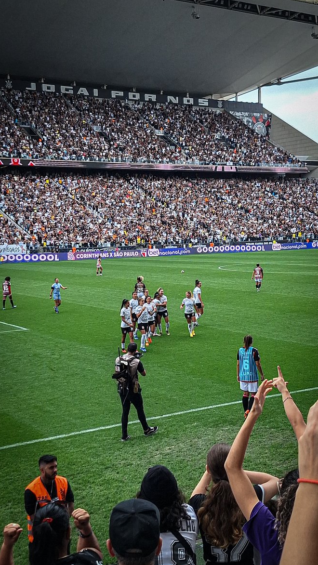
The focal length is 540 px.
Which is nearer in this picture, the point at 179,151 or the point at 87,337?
the point at 87,337

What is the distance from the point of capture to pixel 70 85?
73.4 metres

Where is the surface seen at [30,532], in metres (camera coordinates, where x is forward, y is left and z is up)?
(5.24, 1.25, -2.43)

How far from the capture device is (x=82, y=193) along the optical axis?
64273mm

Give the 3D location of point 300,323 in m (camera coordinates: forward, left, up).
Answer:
(19.63, -5.16, -1.49)

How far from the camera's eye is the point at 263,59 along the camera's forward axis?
7127 centimetres

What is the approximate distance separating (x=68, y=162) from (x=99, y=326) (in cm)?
4793

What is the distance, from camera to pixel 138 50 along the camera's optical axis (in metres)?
64.4

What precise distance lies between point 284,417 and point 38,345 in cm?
964

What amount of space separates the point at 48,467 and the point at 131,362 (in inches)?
161

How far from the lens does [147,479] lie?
4.17 metres

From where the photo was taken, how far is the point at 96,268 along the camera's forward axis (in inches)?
1660

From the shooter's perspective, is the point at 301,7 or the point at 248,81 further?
the point at 248,81

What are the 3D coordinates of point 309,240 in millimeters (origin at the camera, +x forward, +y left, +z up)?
(63609, -17775, 4965)

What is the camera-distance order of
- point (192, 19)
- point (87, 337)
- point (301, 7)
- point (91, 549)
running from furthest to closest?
1. point (192, 19)
2. point (301, 7)
3. point (87, 337)
4. point (91, 549)

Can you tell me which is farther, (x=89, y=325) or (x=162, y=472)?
(x=89, y=325)

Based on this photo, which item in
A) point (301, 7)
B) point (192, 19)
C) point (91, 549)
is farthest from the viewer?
point (192, 19)

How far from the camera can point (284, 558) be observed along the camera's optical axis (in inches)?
67.9

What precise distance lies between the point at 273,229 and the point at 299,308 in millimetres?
46400

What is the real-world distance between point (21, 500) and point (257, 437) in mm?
4198

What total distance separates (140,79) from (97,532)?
74.5 m

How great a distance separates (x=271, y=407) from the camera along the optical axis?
11409mm

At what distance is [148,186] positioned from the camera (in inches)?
2763
